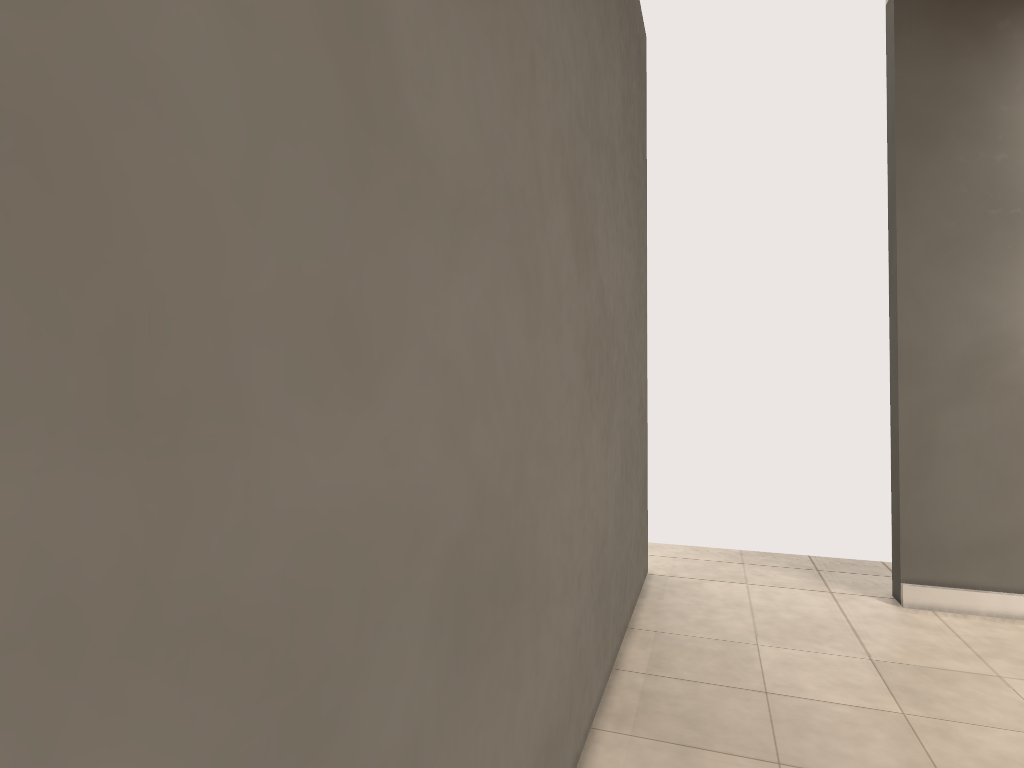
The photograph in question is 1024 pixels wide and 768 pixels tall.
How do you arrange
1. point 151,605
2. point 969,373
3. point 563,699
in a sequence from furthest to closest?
point 969,373 > point 563,699 > point 151,605

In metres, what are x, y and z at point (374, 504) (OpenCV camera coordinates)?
(-0.128, 0.112, 0.542)

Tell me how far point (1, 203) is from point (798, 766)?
1691mm

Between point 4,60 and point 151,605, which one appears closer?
point 4,60

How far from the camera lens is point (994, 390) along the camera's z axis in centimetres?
227.8

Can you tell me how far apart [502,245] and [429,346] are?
0.293 meters

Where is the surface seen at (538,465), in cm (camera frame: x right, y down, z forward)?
(4.8, 14.8, 105.2)

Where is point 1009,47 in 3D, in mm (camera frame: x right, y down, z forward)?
(1956, -1323, 2285)

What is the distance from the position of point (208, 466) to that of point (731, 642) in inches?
81.65

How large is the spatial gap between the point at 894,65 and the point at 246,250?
2953 mm

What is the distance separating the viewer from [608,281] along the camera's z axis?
1.775 m

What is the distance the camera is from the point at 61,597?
28.1 cm

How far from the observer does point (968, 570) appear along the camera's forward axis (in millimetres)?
2294

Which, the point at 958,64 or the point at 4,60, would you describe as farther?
the point at 958,64

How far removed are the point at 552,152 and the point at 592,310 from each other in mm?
482

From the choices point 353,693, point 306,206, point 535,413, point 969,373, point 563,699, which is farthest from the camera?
point 969,373

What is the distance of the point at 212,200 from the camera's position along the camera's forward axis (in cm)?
36.7

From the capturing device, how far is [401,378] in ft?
1.935

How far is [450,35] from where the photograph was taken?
2.313ft

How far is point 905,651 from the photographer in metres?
1.938

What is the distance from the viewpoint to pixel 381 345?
21.83 inches

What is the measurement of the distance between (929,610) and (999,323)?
116.5 centimetres

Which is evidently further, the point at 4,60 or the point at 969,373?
the point at 969,373
